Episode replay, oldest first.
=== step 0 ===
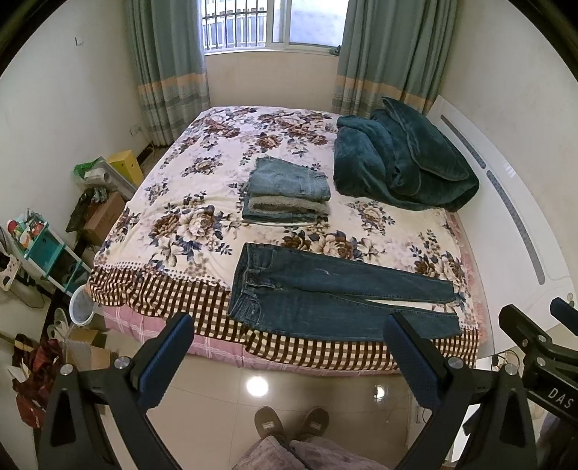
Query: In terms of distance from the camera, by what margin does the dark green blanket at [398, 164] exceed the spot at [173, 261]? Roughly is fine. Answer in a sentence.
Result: From the camera, the dark green blanket at [398, 164] is more distant than the spot at [173, 261] by 7 inches.
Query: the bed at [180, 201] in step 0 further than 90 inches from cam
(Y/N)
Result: N
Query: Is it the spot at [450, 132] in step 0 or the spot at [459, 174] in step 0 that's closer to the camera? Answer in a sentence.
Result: Between the spot at [450, 132] in step 0 and the spot at [459, 174] in step 0, the lens is nearest to the spot at [459, 174] in step 0.
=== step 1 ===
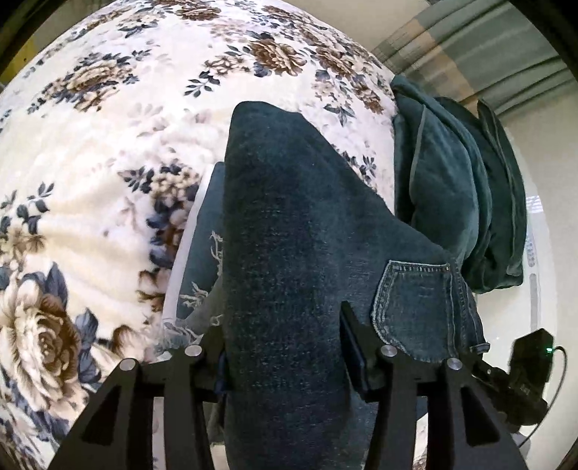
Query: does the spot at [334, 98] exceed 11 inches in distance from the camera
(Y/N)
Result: Y
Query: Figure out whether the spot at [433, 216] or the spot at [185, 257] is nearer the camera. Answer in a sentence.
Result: Between the spot at [185, 257] and the spot at [433, 216], the lens is nearest to the spot at [185, 257].
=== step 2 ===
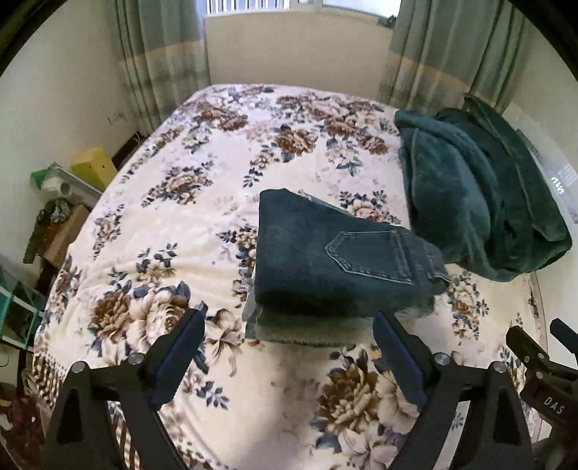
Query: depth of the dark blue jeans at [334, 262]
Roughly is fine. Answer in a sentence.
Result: In camera coordinates, the dark blue jeans at [334, 262] have a depth of 12 inches.
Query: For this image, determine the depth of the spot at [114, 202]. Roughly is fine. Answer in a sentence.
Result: The distance between the camera and the spot at [114, 202] comes out to 25 inches.
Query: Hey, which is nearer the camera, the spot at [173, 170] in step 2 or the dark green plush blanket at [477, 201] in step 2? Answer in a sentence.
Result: In the depth comparison of the spot at [173, 170] in step 2 and the dark green plush blanket at [477, 201] in step 2, the closer one is the dark green plush blanket at [477, 201] in step 2.
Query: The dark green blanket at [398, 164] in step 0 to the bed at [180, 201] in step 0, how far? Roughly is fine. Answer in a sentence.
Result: Between the dark green blanket at [398, 164] in step 0 and the bed at [180, 201] in step 0, the distance is 41 inches.
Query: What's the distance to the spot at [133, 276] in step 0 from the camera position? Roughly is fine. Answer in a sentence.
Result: The z-distance from the camera to the spot at [133, 276] in step 0 is 29 inches.
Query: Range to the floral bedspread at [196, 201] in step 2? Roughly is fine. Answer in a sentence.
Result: Looking through the camera, the floral bedspread at [196, 201] in step 2 is about 24 inches away.
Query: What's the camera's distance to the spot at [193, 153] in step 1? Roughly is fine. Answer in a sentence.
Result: The depth of the spot at [193, 153] in step 1 is 11 inches.
